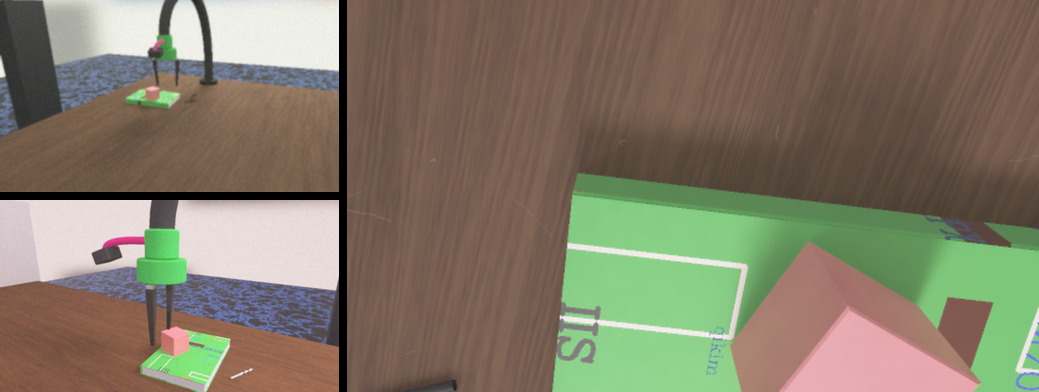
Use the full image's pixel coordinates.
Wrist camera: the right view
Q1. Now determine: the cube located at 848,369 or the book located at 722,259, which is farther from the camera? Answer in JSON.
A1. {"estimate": "book"}

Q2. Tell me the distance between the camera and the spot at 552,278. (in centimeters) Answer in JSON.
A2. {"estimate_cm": 22.7}

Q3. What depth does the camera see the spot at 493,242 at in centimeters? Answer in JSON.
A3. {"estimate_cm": 22.1}

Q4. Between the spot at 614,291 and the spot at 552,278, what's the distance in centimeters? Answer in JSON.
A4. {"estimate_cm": 2.9}

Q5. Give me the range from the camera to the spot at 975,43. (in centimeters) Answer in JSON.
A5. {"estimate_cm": 21.3}

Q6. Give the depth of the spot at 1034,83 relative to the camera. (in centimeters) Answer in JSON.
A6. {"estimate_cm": 21.8}

